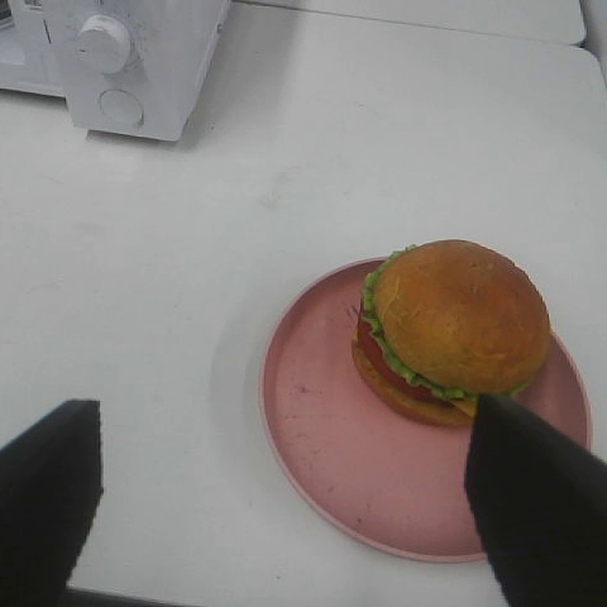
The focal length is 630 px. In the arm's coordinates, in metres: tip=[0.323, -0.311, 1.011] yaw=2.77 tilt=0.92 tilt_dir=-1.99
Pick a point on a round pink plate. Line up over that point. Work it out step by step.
Round pink plate: at (324, 431)
Spot straight below the gripper: (245, 597)
Gap right in the picture ≈ 0.050 m
Gap up in the picture ≈ 0.096 m
Picture right, in the arm's axes = (cos(yaw), sin(yaw)) = (cos(2.77), sin(2.77)) = (-0.932, 0.363)
Picture up, in the arm's axes = (-sin(yaw), cos(yaw)) = (-0.363, -0.932)
Move = gap right × picture right + gap up × picture up = 0.050 × (-0.932, 0.363) + 0.096 × (-0.363, -0.932) = (-0.081, -0.071) m
Target = tip + move = (0.323, -0.311) + (-0.081, -0.071) = (0.242, -0.382) m
Length of the move = √((-0.081)² + (-0.071)²) = 0.108 m
Lined up to begin with (within 0.02 m)? 0.108 ≥ 0.02, so no
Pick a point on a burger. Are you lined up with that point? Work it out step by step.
Burger: at (457, 323)
Spot straight below the gripper: (245, 597)
Gap right in the picture ≈ 0.112 m
Gap up in the picture ≈ 0.128 m
Picture right, in the arm's axes = (cos(yaw), sin(yaw)) = (cos(2.77), sin(2.77)) = (-0.932, 0.363)
Picture up, in the arm's axes = (-sin(yaw), cos(yaw)) = (-0.363, -0.932)
Move = gap right × picture right + gap up × picture up = 0.112 × (-0.932, 0.363) + 0.128 × (-0.363, -0.932) = (-0.151, -0.079) m
Target = tip + move = (0.323, -0.311) + (-0.151, -0.079) = (0.172, -0.390) m
Length of the move = √((-0.151)² + (-0.079)²) = 0.170 m
Lined up (within 0.02 m)? 0.170 ≥ 0.02, so no
